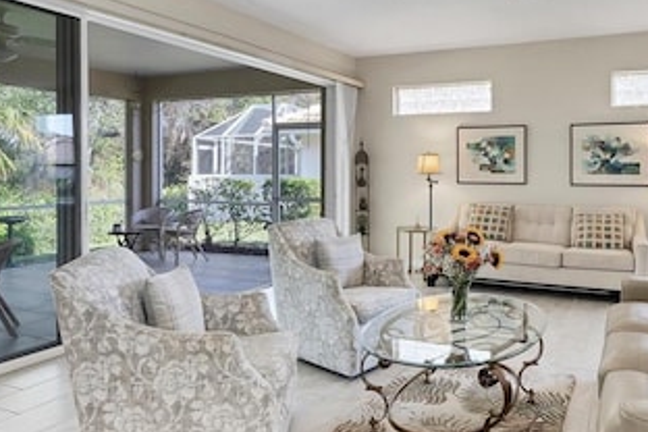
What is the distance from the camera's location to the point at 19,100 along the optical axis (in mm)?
3929

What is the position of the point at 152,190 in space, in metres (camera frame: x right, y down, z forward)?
(-2.04, -0.35, 7.45)

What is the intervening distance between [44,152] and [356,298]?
7.45 feet

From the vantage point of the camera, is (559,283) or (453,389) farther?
(559,283)

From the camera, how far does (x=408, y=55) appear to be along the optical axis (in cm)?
693

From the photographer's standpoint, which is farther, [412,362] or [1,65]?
[1,65]

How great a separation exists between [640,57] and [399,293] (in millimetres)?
3903

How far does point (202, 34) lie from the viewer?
4.89 metres

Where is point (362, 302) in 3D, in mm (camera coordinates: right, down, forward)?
(276, 540, 3704)

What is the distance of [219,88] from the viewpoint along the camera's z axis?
23.9 ft

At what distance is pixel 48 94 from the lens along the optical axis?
160 inches

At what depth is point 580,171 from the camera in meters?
5.95

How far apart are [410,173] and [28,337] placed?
174 inches

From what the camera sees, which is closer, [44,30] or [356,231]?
[44,30]

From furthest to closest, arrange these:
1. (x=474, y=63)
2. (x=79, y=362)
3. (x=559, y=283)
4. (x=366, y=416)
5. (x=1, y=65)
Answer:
(x=474, y=63) → (x=559, y=283) → (x=1, y=65) → (x=366, y=416) → (x=79, y=362)

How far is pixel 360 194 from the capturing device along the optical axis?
7332 mm

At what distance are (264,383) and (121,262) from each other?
2.99 feet

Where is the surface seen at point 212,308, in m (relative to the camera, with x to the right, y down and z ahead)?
(-0.54, 0.47, 3.13)

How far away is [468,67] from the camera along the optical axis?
6.56m

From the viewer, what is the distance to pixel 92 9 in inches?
161

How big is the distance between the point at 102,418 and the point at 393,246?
16.9 feet

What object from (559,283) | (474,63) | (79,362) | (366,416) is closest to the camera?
(79,362)

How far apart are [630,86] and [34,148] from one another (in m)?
5.44
